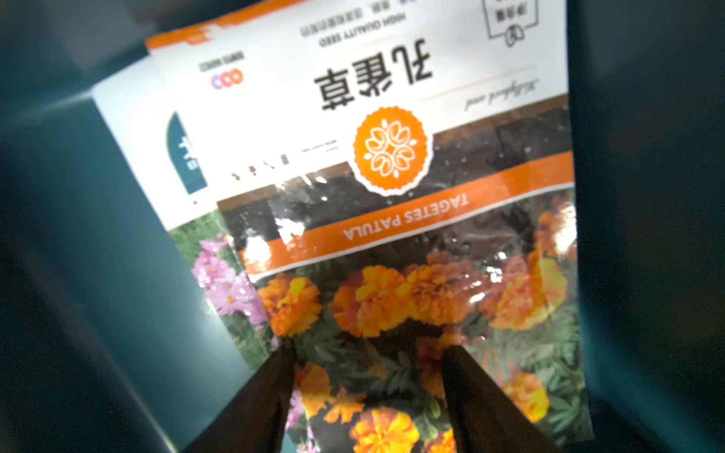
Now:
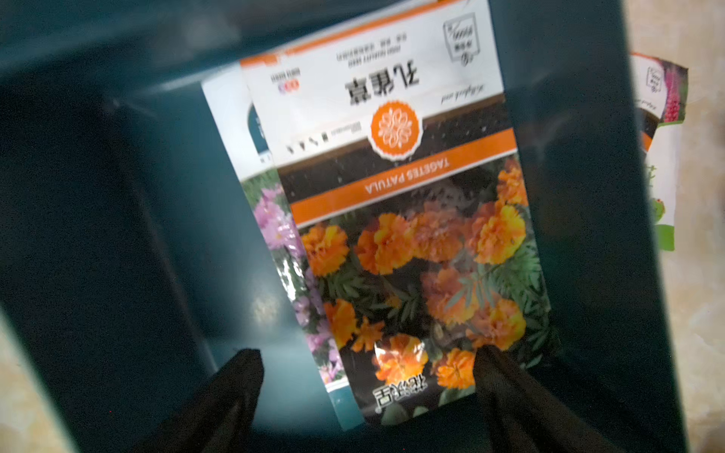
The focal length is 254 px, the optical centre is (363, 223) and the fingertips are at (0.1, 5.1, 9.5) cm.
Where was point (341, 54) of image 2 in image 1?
[309, 27]
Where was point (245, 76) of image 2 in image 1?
[158, 65]
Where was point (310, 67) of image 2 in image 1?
[260, 48]
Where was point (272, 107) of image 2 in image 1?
[203, 112]
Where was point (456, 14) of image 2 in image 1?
out of view
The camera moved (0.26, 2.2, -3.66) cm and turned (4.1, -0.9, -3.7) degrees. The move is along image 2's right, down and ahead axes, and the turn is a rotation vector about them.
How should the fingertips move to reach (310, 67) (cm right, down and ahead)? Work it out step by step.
Same point in image 1: (260, 48)
Lens distortion: small, but non-square pixels can throw off triangulation
Depth by eye ~ 10.8 cm
Right of the camera ~ -2.3 cm
Down from the camera ~ -6.2 cm
From the fingertips = (right, down, depth) - fingertips = (-2.3, -6.2, 10.8) - (0.1, 5.1, 9.5) = (-2.4, -11.3, 1.3) cm
Would the fingertips close on that exact spot? no
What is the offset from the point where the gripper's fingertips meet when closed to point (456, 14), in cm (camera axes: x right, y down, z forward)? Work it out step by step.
Same point in image 1: out of view, so can't triangulate
Depth by eye ~ 11.2 cm
Right of the camera ~ 4.1 cm
Down from the camera ~ -8.6 cm
From the fingertips = (right, down, depth) - fingertips = (4.1, -8.6, 11.2) - (0.1, 5.1, 9.5) = (4.0, -13.7, 1.7) cm
Would the fingertips close on that exact spot? no
